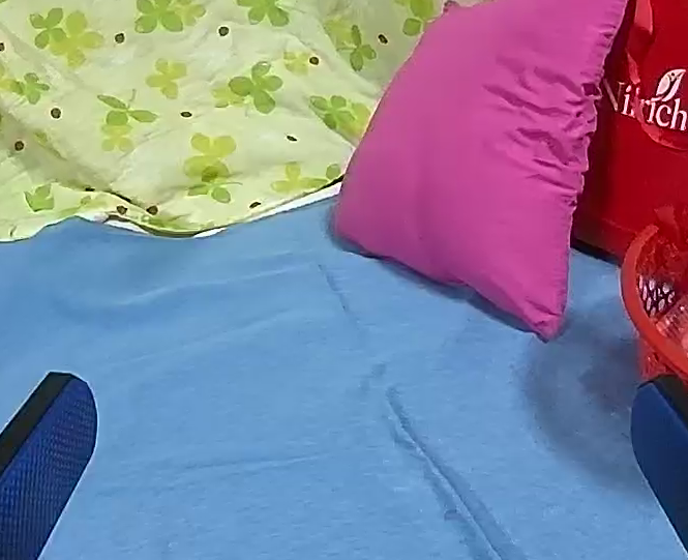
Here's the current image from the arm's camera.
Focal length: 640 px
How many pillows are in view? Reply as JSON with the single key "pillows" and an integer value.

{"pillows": 1}

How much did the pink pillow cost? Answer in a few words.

Can't tell from the photo.

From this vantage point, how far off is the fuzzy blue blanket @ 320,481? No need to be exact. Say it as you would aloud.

Five hundred eleven millimetres

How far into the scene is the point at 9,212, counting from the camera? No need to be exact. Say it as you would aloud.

One thousand ninety-four millimetres

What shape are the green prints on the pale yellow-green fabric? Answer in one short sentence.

They are shaped like clovers with rounded leaves.

